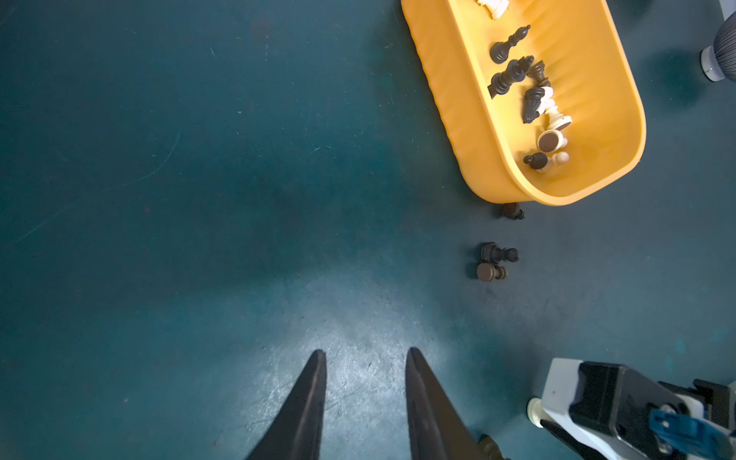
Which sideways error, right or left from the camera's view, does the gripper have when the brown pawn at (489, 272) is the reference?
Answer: left
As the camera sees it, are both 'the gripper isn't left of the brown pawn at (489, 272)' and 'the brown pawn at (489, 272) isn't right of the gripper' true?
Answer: no
